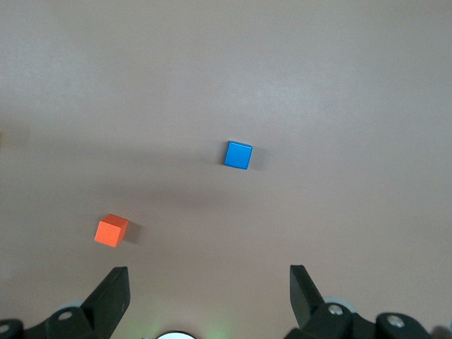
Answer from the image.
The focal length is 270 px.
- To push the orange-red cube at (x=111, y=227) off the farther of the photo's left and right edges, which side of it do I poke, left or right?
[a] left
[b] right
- [a] left
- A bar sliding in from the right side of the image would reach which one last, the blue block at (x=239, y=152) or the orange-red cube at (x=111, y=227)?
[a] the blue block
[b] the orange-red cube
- [b] the orange-red cube
